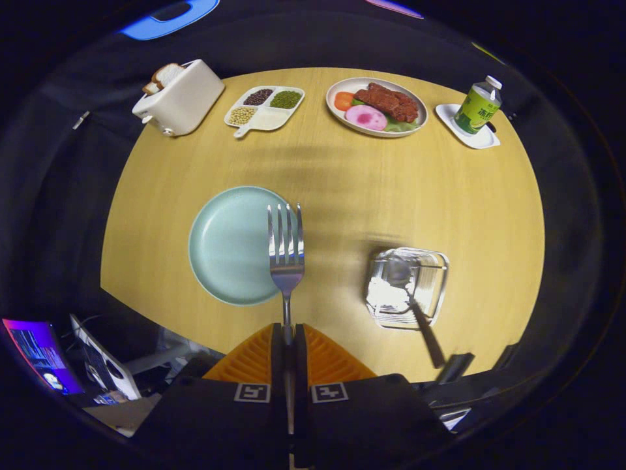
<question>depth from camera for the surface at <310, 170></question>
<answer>35.2 cm.</answer>
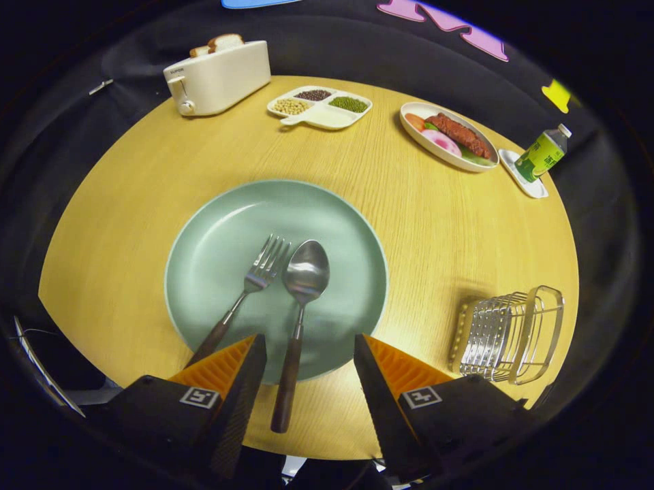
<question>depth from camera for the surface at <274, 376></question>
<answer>15.1 cm.</answer>
